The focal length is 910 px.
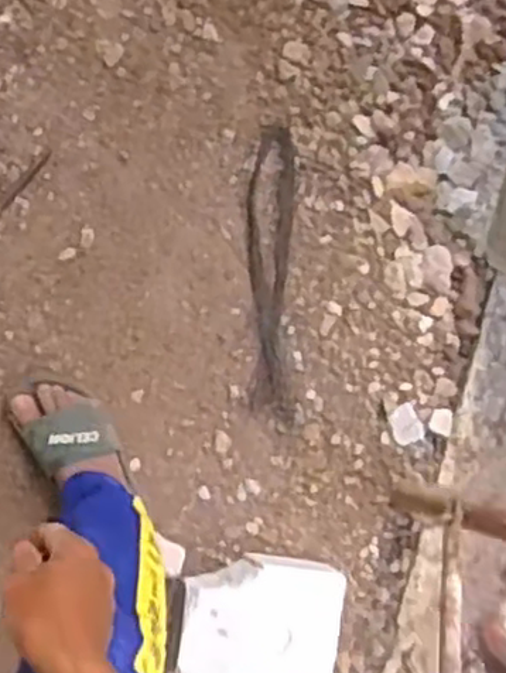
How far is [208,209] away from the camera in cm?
129.2

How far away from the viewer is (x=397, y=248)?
4.335ft

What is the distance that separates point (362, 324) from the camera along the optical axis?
1313 mm

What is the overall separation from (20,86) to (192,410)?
0.506m

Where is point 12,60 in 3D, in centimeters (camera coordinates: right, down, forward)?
(-33.4, -38.2, 124.3)

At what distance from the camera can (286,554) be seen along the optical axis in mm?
1270

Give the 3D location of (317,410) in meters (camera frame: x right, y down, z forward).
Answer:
(0.090, 0.104, 1.294)

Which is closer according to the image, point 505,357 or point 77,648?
point 77,648

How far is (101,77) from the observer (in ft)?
4.149

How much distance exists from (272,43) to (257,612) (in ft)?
2.587

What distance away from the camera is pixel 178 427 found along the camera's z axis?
1240mm

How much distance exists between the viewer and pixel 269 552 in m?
1.264

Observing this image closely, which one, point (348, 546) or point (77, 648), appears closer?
point (77, 648)

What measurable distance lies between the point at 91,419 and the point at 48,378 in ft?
0.332

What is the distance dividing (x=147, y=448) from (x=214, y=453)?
0.092m

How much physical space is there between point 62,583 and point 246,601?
0.622 metres

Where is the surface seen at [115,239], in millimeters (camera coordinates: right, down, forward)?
(-191, -134, 1252)

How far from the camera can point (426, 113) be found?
1346 mm

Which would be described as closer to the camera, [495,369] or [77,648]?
[77,648]

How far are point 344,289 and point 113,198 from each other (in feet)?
1.151

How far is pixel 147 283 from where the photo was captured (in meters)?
1.253
